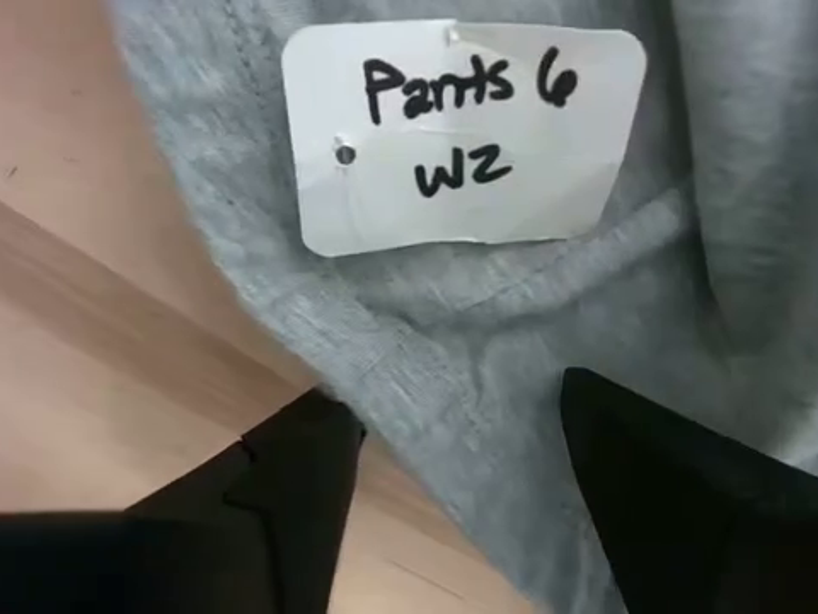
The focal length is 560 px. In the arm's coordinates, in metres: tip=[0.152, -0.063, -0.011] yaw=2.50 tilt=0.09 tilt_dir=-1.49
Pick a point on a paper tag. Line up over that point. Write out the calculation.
Paper tag: at (460, 127)
Where the gripper would land: (475, 396)
Gap right in the picture ≈ -0.003 m
Gap up in the picture ≈ 0.051 m
Picture right, in the arm's axes = (cos(yaw), sin(yaw)) = (cos(2.50), sin(2.50)) = (-0.801, 0.598)
Picture up, in the arm's axes = (-sin(yaw), cos(yaw)) = (-0.598, -0.801)
Move = gap right * picture right + gap up * picture up = -0.003 * (-0.801, 0.598) + 0.051 * (-0.598, -0.801) = (-0.028, -0.043) m
Goal = tip + move = (0.152, -0.063) + (-0.028, -0.043) = (0.124, -0.106) m
Length of the move = sqrt((-0.028)^2 + (-0.043)^2) = 0.051 m
Already lined up (within 0.02 m)? 0.051 >= 0.02, so no
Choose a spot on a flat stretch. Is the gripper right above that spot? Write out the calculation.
Flat stretch: at (466, 357)
Where the gripper would land: (475, 396)
Gap right in the picture ≈ -0.002 m
Gap up in the picture ≈ 0.007 m
Picture right, in the arm's axes = (cos(yaw), sin(yaw)) = (cos(2.50), sin(2.50)) = (-0.801, 0.598)
Picture up, in the arm's axes = (-sin(yaw), cos(yaw)) = (-0.598, -0.801)
Move = gap right * picture right + gap up * picture up = -0.002 * (-0.801, 0.598) + 0.007 * (-0.598, -0.801) = (-0.003, -0.007) m
Goal = tip + move = (0.152, -0.063) + (-0.003, -0.007) = (0.149, -0.070) m
Length of the move = sqrt((-0.003)^2 + (-0.007)^2) = 0.008 m
Lined up (within 0.02 m)? 0.008 < 0.02, so yes
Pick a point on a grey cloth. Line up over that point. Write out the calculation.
Grey cloth: at (563, 307)
Where the gripper would land: (475, 396)
Gap right in the picture ≈ 0.017 m
Gap up in the picture ≈ 0.018 m
Picture right, in the arm's axes = (cos(yaw), sin(yaw)) = (cos(2.50), sin(2.50)) = (-0.801, 0.598)
Picture up, in the arm's axes = (-sin(yaw), cos(yaw)) = (-0.598, -0.801)
Move = gap right * picture right + gap up * picture up = 0.017 * (-0.801, 0.598) + 0.018 * (-0.598, -0.801) = (-0.024, -0.004) m
Goal = tip + move = (0.152, -0.063) + (-0.024, -0.004) = (0.128, -0.067) m
Length of the move = sqrt((-0.024)^2 + (-0.004)^2) = 0.024 m
Already lined up (within 0.02 m)? 0.024 >= 0.02, so no
